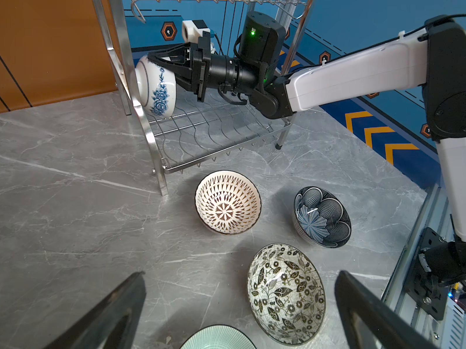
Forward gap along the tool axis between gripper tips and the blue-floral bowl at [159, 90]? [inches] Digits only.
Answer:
12.0
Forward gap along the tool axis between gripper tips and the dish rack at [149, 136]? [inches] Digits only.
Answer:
8.4
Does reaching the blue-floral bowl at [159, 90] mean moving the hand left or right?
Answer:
left
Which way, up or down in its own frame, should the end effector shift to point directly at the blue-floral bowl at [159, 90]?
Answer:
up
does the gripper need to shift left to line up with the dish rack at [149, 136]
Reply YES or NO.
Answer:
YES
